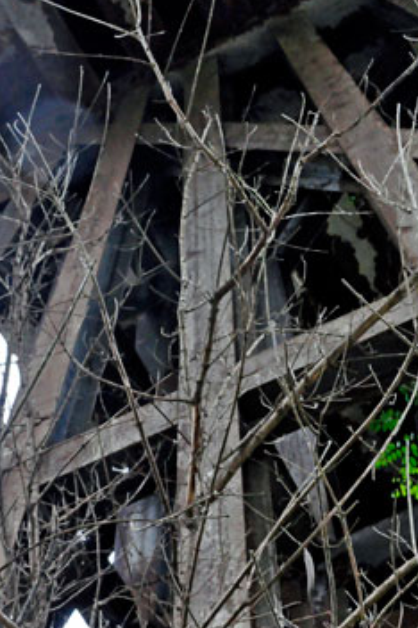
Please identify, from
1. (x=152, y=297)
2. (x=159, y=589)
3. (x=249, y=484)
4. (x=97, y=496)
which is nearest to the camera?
(x=97, y=496)

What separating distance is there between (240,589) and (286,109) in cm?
325

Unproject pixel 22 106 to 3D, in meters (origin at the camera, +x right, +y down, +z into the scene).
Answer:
(-0.98, -1.10, 5.95)

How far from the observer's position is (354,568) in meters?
2.04

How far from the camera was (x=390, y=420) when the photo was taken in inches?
161

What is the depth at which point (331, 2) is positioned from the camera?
5.49 metres

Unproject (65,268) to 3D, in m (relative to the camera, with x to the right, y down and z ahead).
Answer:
(-0.57, -0.18, 4.47)

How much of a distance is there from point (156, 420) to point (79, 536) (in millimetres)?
914

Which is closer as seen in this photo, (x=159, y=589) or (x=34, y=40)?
(x=159, y=589)

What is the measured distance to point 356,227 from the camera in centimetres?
531

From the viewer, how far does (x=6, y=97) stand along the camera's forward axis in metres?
5.97

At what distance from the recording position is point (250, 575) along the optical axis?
2265 millimetres

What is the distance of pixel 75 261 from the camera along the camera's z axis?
4437 mm

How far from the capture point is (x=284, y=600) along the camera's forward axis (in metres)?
4.41

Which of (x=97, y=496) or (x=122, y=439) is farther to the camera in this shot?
(x=122, y=439)

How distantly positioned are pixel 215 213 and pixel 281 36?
4.25 ft

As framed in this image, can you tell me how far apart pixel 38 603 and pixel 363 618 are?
0.90 meters

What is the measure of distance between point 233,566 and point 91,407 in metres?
1.27

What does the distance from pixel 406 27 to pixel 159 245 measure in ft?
4.97

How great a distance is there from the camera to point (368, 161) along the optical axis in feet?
13.5

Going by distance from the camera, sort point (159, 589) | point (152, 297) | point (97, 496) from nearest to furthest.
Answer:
point (97, 496)
point (159, 589)
point (152, 297)

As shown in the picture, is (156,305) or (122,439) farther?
(156,305)

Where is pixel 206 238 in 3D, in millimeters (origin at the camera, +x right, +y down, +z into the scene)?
(-10, -290, 4317)
